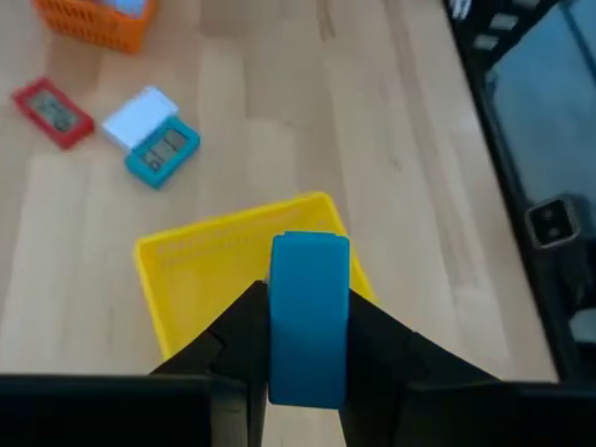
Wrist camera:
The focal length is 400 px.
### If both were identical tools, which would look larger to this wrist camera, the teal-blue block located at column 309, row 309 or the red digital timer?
the teal-blue block

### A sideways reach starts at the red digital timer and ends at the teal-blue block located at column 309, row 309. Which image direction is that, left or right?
right

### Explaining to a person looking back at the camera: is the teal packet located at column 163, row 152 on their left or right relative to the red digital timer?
left

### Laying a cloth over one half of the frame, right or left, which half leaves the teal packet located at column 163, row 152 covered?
left

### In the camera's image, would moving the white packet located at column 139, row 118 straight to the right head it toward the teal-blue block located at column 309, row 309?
yes

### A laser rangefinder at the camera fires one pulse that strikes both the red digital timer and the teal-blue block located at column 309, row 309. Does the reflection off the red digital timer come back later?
yes

